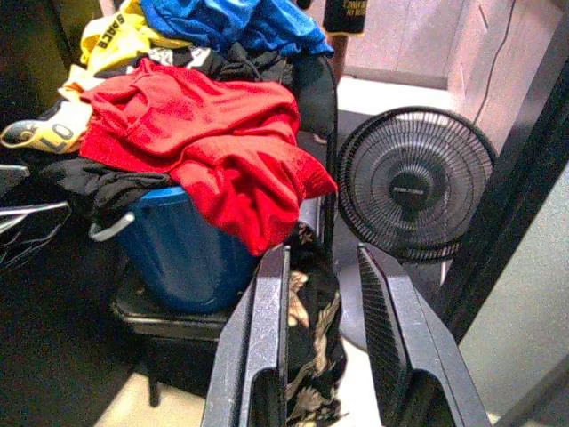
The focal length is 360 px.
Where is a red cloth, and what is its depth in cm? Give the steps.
Position in the image: (222, 137)
Edge pixels: (110, 79), (314, 197)
Size in pixels = √((314 − 110)² + (197 − 79)²) = 236 px
Actual size ≈ 31.9 cm
Distance from the camera = focal length × actual size ÷ size in pixels = 360 × 31.9 ÷ 236 = 48.7 cm
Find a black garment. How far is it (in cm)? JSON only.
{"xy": [316, 356], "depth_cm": 61.5}
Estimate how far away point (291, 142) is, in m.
0.509
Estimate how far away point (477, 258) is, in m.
0.547
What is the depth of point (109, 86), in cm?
46.8
